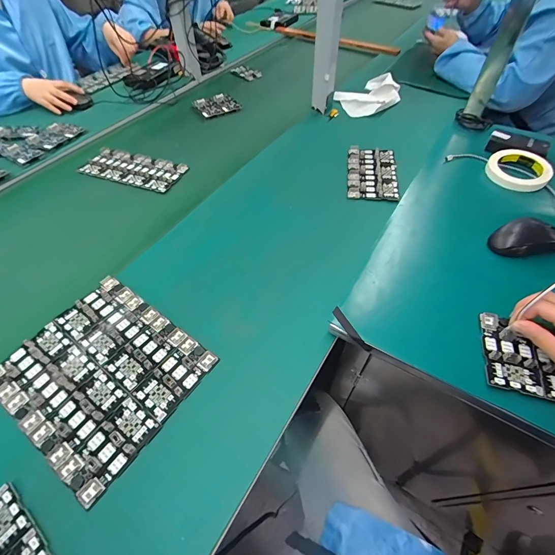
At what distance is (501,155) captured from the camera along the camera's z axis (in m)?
0.620

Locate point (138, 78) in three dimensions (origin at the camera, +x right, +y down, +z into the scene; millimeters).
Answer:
(-401, -575, 913)

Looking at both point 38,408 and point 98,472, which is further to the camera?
point 38,408

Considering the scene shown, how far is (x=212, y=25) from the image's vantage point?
975mm

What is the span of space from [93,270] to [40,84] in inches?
23.86

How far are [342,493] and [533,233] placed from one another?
0.494m

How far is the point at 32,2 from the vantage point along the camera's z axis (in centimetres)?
94.9

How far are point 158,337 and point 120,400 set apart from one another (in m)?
0.087

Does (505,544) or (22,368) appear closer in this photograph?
(22,368)

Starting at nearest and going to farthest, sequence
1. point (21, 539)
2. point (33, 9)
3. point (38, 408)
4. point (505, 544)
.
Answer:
point (21, 539) → point (38, 408) → point (505, 544) → point (33, 9)

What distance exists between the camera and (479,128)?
697 millimetres

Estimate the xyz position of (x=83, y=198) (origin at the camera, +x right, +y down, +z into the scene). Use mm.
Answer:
(-391, -158, 636)

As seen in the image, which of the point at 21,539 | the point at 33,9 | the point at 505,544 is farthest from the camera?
the point at 33,9

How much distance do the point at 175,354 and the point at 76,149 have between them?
600mm

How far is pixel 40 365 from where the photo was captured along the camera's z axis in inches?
15.93

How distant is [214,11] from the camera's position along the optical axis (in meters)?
1.229

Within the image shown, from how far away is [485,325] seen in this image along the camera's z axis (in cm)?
40.7

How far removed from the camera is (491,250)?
0.484 metres

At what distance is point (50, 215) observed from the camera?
2.010 ft

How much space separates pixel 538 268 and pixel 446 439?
525 mm

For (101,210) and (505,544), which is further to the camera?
(505,544)

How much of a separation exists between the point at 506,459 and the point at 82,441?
0.835 metres

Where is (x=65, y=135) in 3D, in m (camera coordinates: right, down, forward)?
(-0.499, -0.334, 0.747)
